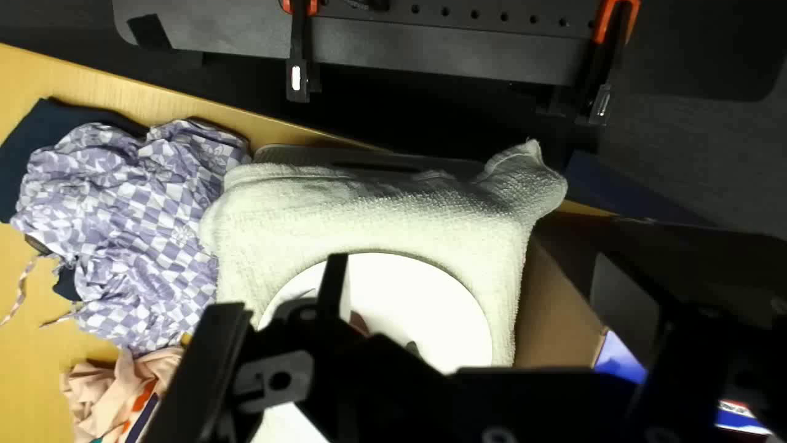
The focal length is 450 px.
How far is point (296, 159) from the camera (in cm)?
45.8
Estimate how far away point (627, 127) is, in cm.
120.1
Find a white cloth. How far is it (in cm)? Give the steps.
Position in the image: (293, 214)
Endpoints: (215, 202), (523, 254)
Apparent size = sqrt((523 - 215)**2 + (254 - 202)**2) = 312 px
Real size ~ 27.6 cm
Distance = focal length * real size / apparent size = 450 * 27.6 / 312 = 39.8 cm
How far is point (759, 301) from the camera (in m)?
0.365
